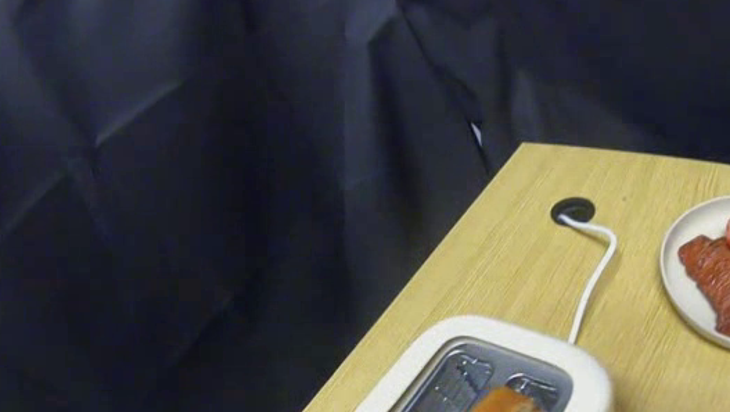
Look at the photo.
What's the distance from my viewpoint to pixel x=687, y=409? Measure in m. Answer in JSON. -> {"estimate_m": 0.248}
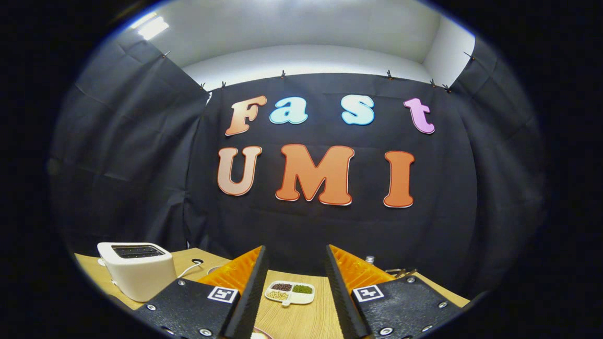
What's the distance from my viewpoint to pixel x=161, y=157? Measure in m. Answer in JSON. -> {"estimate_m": 0.803}
